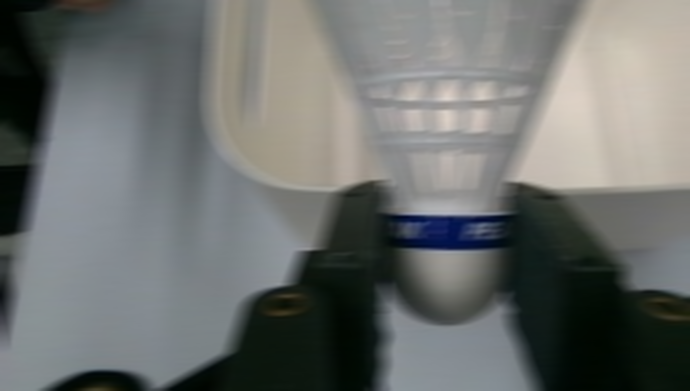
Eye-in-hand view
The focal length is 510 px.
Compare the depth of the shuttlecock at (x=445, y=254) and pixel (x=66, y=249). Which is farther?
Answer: pixel (x=66, y=249)
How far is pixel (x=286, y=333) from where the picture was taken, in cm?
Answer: 6.2 centimeters
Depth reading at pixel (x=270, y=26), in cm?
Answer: 26.8 centimeters
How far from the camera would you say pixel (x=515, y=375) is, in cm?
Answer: 28.5 centimeters
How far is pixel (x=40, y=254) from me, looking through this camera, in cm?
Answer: 32.1 centimeters
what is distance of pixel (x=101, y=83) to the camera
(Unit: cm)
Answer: 35.6 centimeters
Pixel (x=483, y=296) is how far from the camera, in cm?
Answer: 8.3 centimeters
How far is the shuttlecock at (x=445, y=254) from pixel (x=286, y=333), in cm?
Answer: 3.0 centimeters
